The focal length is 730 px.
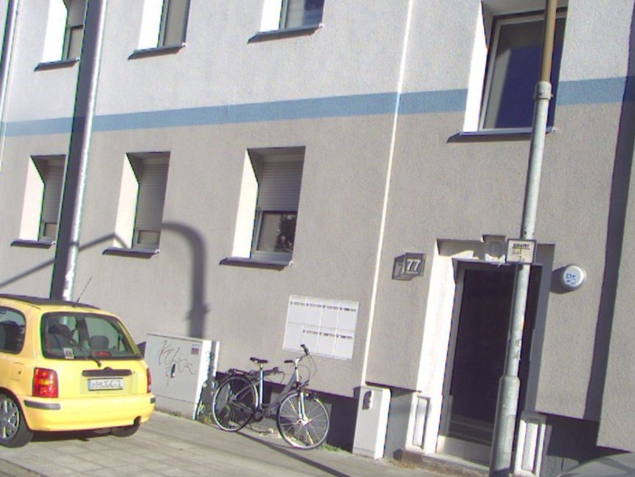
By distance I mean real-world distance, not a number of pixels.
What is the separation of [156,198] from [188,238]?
1373 millimetres

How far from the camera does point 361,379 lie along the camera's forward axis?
8.67m

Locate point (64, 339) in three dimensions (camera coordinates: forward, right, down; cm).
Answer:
(807, -281, 108)

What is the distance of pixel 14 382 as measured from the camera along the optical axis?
6.91m

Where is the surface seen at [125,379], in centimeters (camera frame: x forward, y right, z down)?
(746, -198, 141)

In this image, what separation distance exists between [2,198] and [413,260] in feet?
27.8

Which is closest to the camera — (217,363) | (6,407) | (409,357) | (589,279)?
(6,407)

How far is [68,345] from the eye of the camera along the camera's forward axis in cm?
817

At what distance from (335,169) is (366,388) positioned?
269 cm

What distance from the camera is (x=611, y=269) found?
7.31 meters

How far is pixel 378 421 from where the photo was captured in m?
8.39

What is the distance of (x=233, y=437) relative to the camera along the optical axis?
8696 mm

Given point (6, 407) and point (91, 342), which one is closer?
point (6, 407)

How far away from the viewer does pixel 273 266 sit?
31.9 ft

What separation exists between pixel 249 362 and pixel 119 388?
100 inches

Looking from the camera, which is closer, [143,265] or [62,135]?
[143,265]

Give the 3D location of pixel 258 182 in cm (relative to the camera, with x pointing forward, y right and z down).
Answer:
(1053, -83, -75)

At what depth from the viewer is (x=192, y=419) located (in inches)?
378

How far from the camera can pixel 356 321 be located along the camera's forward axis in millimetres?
8881

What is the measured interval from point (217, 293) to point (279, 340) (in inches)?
49.5

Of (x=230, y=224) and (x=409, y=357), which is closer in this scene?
(x=409, y=357)

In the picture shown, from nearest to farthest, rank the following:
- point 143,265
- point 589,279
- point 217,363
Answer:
1. point 589,279
2. point 217,363
3. point 143,265

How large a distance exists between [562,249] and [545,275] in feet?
1.01
